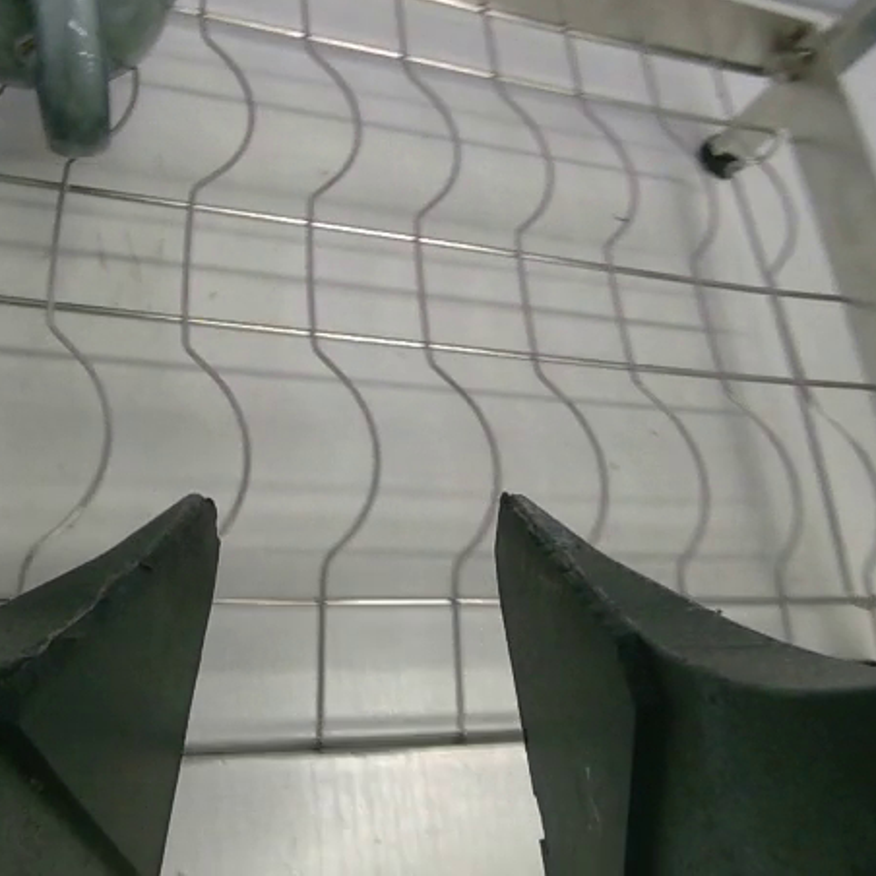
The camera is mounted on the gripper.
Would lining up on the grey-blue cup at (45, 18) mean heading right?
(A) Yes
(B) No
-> (B)
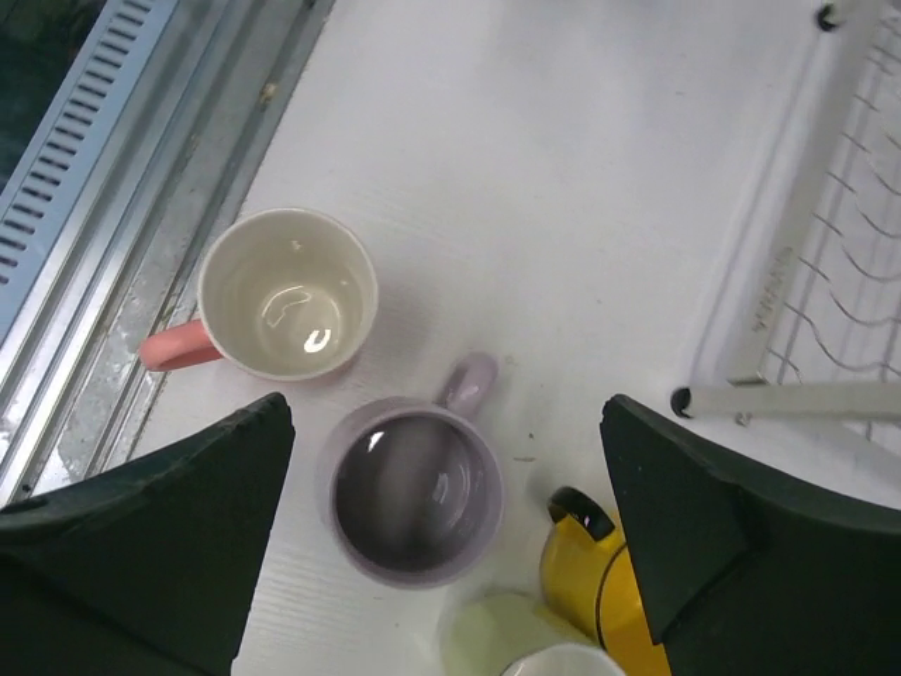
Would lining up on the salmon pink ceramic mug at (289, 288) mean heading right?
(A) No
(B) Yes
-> (A)
